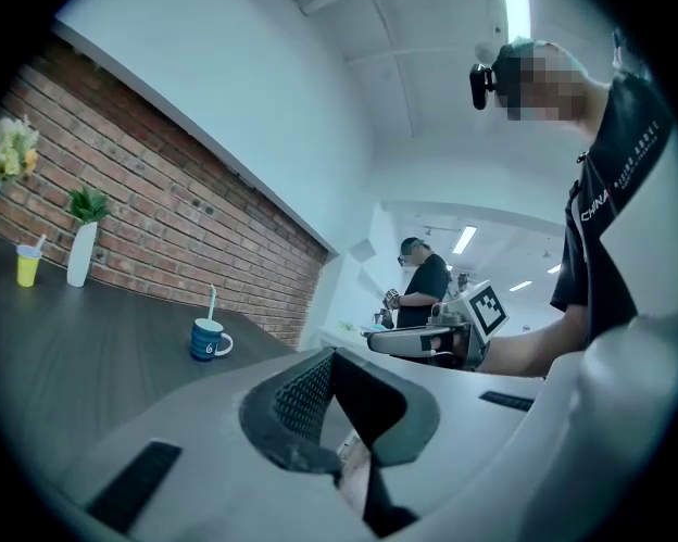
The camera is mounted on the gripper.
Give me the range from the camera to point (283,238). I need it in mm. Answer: I'd estimate 1071mm.
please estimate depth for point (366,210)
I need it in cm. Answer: Roughly 157cm.
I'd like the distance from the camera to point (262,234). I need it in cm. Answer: 92cm from the camera.
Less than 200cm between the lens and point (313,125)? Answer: Yes.
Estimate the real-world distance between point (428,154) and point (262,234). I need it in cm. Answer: Roughly 196cm in a straight line.
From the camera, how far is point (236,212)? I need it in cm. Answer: Around 74cm.
